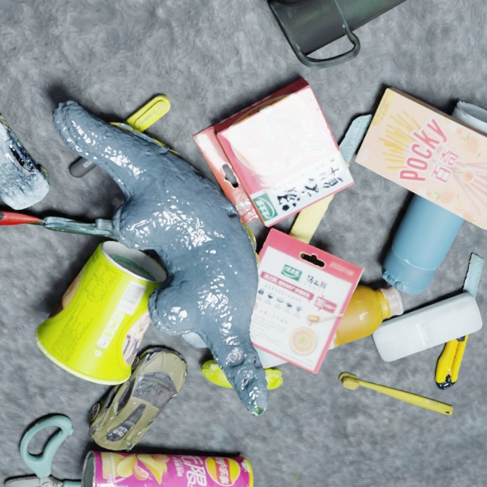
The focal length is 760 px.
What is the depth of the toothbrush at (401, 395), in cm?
103.1
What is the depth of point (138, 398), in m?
0.902
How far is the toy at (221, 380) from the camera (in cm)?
92.7
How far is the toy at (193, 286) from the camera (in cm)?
75.9
